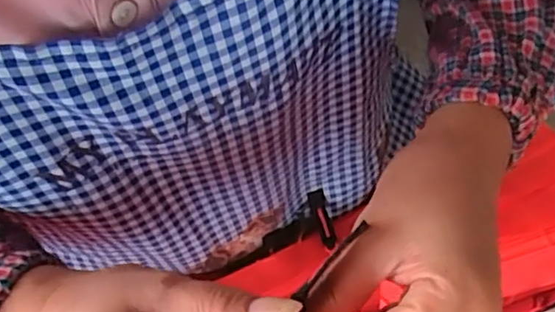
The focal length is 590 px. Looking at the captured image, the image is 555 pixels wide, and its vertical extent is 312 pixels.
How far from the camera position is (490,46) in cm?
29.8

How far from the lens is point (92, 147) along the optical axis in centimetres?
30.3

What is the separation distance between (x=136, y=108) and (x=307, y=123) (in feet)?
0.421

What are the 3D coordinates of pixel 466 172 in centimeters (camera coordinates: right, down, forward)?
(8.1, 0.7, 25.0)

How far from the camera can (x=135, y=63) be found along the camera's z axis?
0.261 meters

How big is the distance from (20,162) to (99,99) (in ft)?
0.170

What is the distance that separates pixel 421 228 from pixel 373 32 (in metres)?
0.153

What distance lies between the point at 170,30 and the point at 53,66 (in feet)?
0.168

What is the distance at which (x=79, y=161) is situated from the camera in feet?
0.988

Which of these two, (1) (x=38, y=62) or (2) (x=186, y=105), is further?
(2) (x=186, y=105)

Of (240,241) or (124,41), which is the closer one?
(124,41)

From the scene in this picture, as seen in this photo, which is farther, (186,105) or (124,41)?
(186,105)

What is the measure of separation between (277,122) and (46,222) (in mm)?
142

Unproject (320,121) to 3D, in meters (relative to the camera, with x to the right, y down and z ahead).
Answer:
(0.028, -0.023, 0.381)

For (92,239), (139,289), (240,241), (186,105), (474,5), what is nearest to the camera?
(139,289)

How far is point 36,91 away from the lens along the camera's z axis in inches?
9.92

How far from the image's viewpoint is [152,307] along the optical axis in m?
0.241

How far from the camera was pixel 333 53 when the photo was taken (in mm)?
330

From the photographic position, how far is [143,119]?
0.286 meters

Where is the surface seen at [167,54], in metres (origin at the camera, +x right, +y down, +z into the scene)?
(-0.050, -0.046, 0.268)

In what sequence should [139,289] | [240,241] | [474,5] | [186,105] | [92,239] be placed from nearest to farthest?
[139,289] < [186,105] < [474,5] < [92,239] < [240,241]

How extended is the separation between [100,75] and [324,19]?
0.115 m

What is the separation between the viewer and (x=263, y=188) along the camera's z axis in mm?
402
